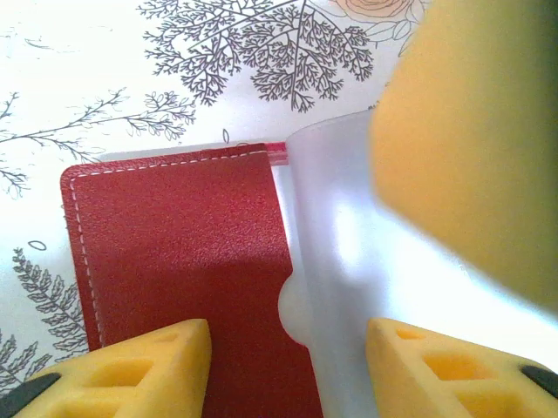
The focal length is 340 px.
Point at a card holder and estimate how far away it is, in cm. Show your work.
Position in the image: (174, 244)
Edges: (82, 307), (284, 279)
Size in the image = √((284 − 82)² + (307 − 279)²) = 204 px
Physical size ≈ 5.8 cm
Distance from the camera = focal length × physical size / size in the image = 340 × 5.8 / 204 = 9.7 cm
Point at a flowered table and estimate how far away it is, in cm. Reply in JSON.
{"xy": [78, 70], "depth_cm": 11.2}
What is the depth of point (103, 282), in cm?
9.6
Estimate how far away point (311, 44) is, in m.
0.125
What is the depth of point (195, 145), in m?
0.112
